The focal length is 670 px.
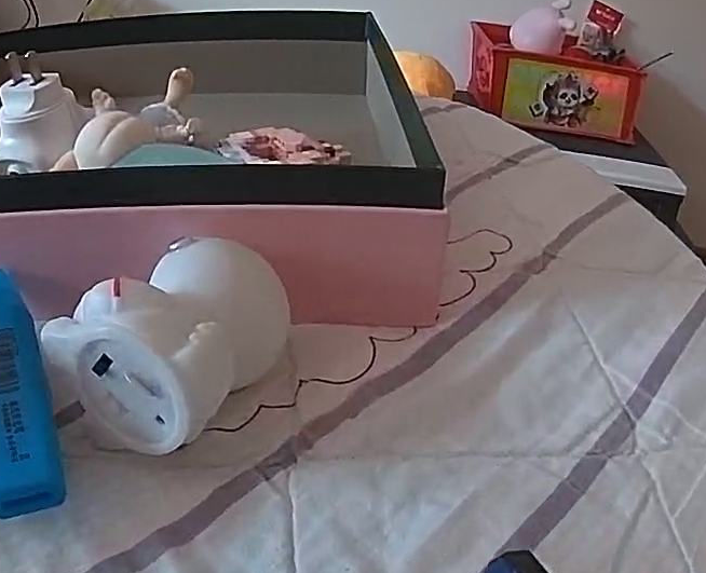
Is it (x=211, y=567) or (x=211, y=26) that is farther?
(x=211, y=26)

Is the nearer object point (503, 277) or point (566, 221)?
point (503, 277)

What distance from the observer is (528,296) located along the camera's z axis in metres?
0.252

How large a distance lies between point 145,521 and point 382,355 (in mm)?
95

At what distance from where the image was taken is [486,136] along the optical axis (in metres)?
0.377

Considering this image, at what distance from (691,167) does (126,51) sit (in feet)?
5.014

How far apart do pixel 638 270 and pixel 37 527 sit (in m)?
0.252

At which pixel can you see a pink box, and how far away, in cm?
(102, 251), 21.0 cm

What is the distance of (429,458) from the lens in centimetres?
18.4

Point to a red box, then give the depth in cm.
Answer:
[560,90], 121.9 cm

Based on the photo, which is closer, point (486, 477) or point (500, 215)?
point (486, 477)

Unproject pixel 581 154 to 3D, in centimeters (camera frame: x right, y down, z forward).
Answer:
(43.9, -25.2, 119.5)

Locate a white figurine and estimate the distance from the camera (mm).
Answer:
(177, 354), 157 mm

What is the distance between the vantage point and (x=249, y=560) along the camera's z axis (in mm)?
153

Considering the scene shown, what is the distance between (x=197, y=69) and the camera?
40.2cm

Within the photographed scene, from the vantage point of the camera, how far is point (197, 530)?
0.159m

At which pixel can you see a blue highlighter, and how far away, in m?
(7, 392), 0.161 m

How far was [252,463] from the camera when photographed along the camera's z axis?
0.179m

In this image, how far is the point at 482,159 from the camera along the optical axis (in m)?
0.351

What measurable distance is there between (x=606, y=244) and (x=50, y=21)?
1379mm

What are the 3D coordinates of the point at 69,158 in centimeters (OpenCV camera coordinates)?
(-12.3, -6.0, 27.3)
